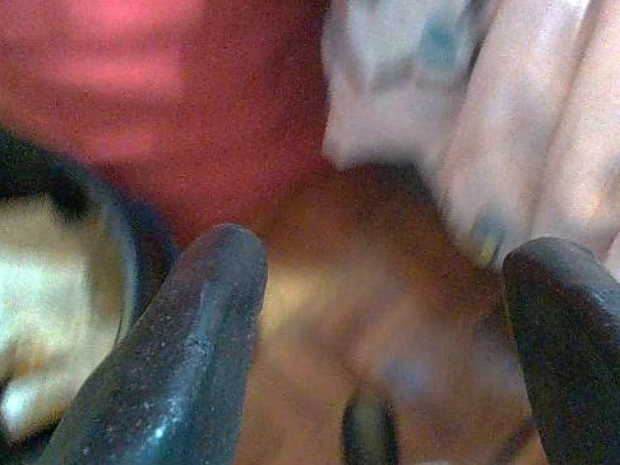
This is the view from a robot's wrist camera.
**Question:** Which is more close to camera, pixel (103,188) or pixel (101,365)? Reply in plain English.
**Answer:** I'd say pixel (101,365).

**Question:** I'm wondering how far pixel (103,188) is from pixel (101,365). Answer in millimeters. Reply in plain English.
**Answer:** About 381 mm.

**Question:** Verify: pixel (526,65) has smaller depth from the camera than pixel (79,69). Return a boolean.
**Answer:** true

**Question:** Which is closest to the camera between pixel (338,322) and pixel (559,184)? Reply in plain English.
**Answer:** Pixel (559,184), it seems.

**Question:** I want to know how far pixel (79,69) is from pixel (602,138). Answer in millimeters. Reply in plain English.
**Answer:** Roughly 315 mm in a straight line.

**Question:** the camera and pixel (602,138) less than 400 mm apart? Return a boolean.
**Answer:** true

